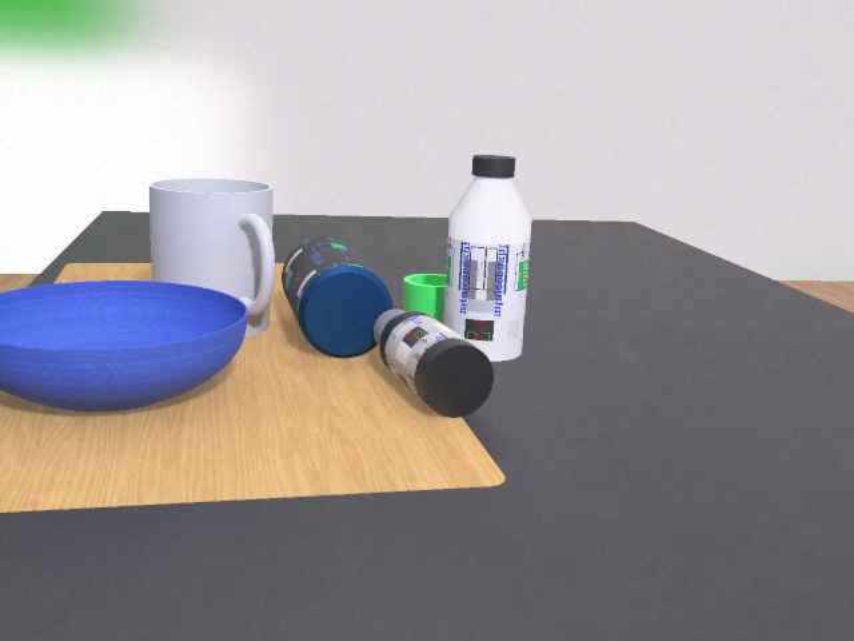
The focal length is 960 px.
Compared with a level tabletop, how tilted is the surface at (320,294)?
89°
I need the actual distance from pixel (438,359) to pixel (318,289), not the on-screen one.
0.13 metres
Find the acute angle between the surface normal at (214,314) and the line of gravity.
73°
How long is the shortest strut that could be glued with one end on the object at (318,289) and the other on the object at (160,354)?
0.05 metres
